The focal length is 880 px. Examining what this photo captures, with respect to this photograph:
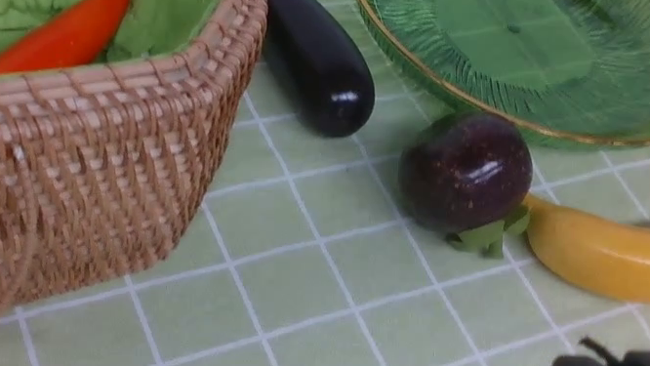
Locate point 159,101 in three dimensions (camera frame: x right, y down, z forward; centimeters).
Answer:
(-5.7, -2.8, 29.9)

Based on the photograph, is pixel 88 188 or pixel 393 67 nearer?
pixel 88 188

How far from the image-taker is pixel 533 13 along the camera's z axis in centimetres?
59.6

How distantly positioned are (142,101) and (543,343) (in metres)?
0.244

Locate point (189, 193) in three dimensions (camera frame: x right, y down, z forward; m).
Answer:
(-0.055, 0.004, 0.358)

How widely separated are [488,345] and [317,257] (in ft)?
0.299

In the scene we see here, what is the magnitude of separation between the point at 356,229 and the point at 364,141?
62 millimetres

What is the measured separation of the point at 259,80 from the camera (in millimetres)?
489

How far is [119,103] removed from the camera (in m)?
0.291

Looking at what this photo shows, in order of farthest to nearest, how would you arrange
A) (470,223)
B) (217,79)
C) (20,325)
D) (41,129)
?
(470,223) > (20,325) > (217,79) > (41,129)

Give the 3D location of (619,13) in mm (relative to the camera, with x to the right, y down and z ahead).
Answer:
(194, -112, 602)

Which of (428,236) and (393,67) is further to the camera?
(393,67)

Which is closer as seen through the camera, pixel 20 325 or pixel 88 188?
pixel 88 188

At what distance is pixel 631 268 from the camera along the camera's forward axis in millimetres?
438

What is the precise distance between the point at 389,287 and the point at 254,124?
11.4 cm

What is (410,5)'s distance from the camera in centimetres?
56.2

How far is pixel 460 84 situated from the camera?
529mm

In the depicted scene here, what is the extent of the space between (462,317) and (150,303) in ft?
0.496

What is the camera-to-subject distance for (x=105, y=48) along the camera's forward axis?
1.378 ft

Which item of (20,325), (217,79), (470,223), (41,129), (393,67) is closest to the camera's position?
(41,129)

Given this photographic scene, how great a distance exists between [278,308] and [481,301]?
0.106 metres

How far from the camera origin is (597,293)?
1.535 ft

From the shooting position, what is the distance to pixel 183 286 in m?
0.395
